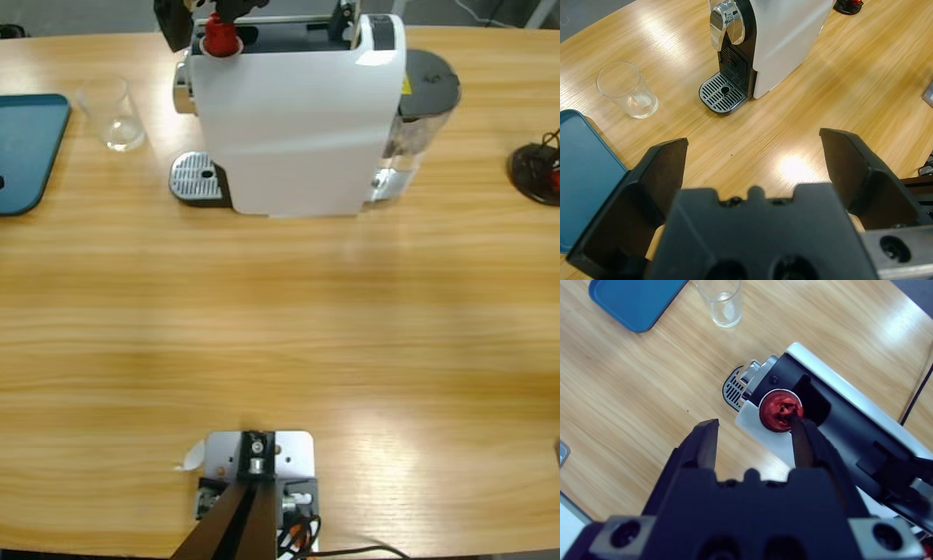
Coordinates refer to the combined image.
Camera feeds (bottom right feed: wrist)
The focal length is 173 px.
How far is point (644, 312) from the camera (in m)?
0.35
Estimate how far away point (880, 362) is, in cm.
34.8
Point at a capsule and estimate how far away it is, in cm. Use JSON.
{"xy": [779, 410], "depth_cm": 13.6}
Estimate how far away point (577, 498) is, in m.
0.37
